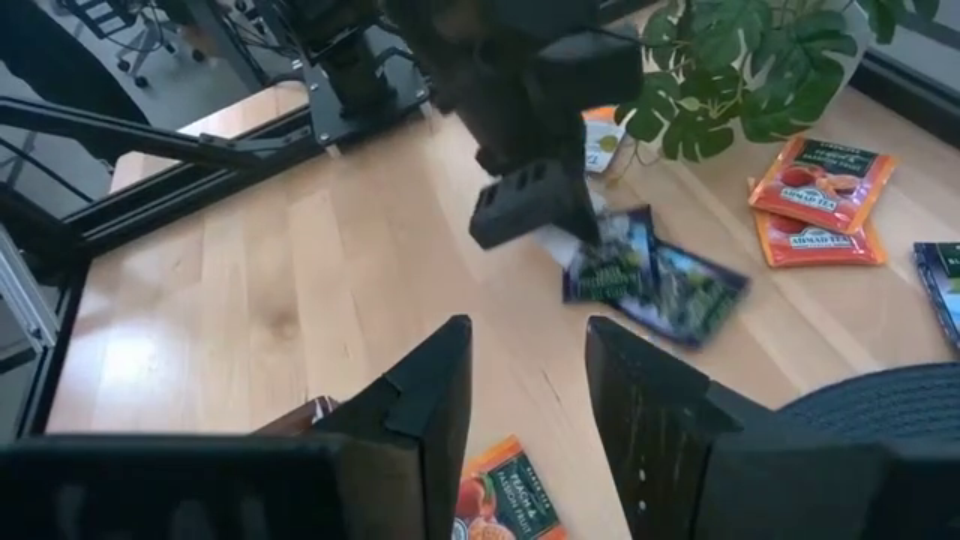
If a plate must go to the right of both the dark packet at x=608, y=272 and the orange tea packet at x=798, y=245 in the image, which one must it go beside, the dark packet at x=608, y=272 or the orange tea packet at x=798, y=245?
The orange tea packet
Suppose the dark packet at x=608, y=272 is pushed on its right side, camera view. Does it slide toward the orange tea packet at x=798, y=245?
No
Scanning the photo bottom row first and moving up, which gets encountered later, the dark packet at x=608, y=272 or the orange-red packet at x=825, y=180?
The orange-red packet
